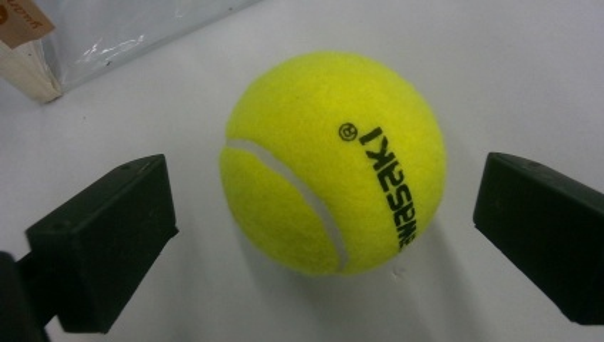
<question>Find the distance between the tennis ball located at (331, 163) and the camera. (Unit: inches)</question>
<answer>2.8 in</answer>
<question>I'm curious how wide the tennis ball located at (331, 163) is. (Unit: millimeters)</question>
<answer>60 mm</answer>
